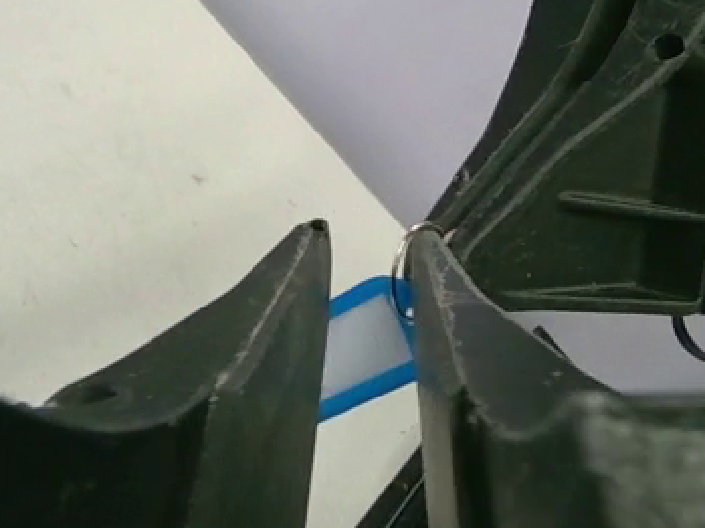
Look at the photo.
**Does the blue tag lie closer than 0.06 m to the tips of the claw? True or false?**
True

